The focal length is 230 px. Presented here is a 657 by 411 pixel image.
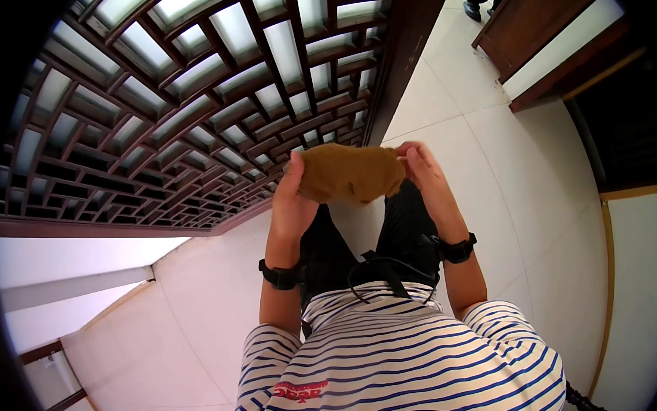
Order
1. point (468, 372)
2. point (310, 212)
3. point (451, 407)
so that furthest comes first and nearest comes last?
point (310, 212)
point (468, 372)
point (451, 407)

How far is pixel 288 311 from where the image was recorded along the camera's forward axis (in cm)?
33.5

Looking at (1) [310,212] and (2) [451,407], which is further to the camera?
(1) [310,212]

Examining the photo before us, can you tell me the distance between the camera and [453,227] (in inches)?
11.37

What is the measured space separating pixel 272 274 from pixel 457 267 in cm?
29.2

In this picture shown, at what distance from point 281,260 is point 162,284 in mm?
954

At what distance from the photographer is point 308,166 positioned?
268mm

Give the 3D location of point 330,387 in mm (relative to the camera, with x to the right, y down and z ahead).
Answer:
(-1, 188, 183)

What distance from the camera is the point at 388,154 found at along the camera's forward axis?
0.895 ft

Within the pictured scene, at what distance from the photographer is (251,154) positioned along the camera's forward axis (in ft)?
1.314

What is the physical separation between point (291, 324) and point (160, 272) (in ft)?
3.020

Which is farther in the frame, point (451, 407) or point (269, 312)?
point (269, 312)

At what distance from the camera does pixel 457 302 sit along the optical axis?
0.333 meters

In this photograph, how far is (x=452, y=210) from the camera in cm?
28.5

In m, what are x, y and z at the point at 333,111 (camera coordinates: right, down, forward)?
(0.007, -0.166, 0.383)

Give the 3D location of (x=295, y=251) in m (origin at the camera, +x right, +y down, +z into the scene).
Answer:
(-0.047, 0.065, 0.321)

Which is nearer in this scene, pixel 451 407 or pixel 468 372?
pixel 451 407

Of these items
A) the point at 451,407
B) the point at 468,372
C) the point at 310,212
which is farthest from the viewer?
the point at 310,212

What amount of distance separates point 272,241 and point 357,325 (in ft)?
0.583

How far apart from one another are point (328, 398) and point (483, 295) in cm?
31.0

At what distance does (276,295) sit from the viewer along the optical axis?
32.5 centimetres

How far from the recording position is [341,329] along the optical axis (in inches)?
12.05

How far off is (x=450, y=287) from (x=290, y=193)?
31.1 centimetres
